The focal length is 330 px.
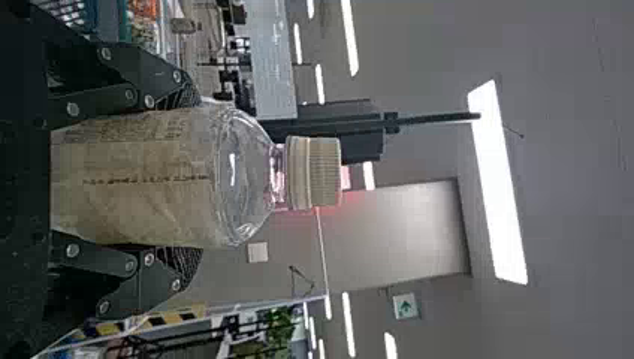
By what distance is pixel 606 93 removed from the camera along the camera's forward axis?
4.466 ft

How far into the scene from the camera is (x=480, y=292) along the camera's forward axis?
231.0cm

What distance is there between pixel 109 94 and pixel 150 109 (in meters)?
0.021

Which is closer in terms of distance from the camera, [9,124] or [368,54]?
[9,124]

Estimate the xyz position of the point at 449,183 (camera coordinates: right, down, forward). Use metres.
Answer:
(0.972, 0.039, 2.472)

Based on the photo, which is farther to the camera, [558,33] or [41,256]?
[558,33]

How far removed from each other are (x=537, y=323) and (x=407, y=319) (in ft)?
5.891

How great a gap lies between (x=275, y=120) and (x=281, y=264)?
3.441 ft

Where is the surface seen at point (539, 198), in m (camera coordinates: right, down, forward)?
(1.176, 0.109, 1.745)

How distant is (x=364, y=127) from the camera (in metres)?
1.595

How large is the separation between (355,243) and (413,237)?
17.37 inches

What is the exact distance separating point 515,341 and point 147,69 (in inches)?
98.67

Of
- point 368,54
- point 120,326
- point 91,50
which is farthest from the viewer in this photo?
point 368,54

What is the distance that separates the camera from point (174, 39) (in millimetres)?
1480

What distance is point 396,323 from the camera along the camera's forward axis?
3799mm

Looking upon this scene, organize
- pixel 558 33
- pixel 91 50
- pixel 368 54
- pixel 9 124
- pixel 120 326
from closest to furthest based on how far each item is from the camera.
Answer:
pixel 9 124 → pixel 91 50 → pixel 558 33 → pixel 120 326 → pixel 368 54

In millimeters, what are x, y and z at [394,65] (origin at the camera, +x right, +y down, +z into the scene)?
(765, -1199, 3435)

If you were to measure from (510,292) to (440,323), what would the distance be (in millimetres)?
1055

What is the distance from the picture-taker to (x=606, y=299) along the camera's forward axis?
142.8cm

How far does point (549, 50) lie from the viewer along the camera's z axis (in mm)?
1616

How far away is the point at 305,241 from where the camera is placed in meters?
2.222

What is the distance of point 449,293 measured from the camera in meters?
2.720

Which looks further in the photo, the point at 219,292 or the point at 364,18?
the point at 364,18
